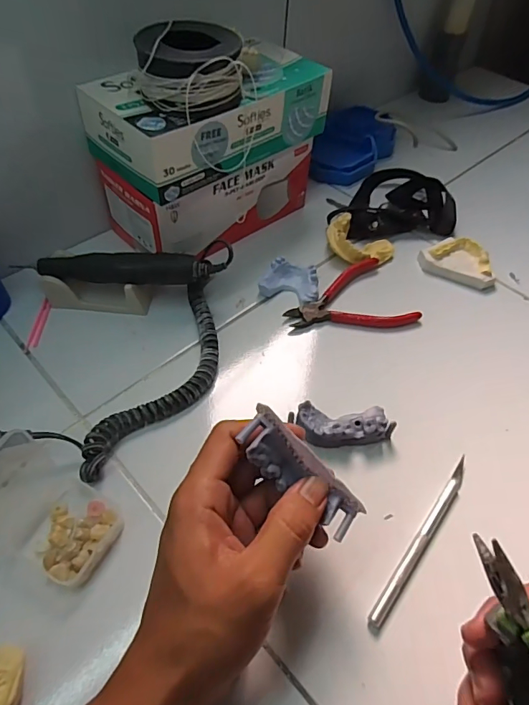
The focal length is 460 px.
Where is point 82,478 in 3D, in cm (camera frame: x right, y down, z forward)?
(-12.6, 8.7, 32.1)

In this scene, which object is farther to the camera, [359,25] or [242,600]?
[359,25]

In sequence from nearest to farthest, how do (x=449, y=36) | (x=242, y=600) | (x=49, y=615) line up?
(x=242, y=600)
(x=49, y=615)
(x=449, y=36)

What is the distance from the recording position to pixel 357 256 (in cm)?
47.3

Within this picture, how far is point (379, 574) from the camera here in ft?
0.987

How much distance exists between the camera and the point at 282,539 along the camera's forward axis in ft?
0.760

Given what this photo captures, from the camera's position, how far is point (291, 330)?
42.9 centimetres

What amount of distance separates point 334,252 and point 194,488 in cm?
30.8

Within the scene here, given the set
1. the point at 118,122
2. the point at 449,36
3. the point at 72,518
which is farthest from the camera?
the point at 449,36

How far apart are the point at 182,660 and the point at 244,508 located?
0.086 metres

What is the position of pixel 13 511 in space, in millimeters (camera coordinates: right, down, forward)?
(-158, 100, 292)

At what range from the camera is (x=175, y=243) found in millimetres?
448

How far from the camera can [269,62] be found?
44.2 cm

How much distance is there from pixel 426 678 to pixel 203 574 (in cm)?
15.5

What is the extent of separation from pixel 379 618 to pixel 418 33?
29.73 inches

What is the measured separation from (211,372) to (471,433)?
0.281 m

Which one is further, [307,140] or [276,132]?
[307,140]

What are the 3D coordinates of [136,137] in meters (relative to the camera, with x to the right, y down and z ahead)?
(-0.099, -0.167, 0.358)

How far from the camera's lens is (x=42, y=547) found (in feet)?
0.990

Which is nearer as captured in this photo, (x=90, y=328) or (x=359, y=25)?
(x=90, y=328)

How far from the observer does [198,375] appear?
1.240 ft

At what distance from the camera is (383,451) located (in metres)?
0.358

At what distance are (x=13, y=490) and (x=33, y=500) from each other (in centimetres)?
1.7
